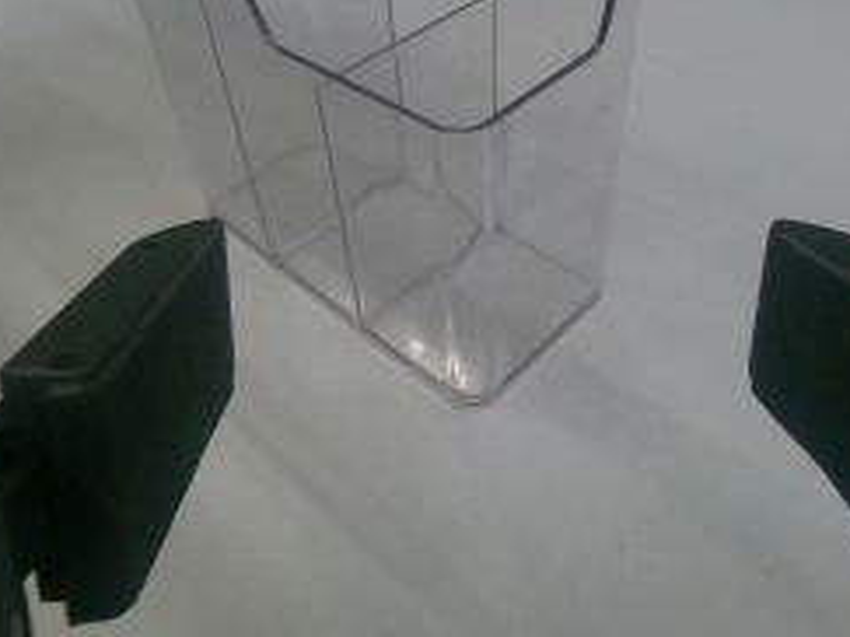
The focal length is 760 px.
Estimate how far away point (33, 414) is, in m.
0.06
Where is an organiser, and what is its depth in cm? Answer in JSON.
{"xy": [404, 127], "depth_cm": 14.6}
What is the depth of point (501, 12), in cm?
19.4
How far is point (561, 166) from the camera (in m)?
0.17
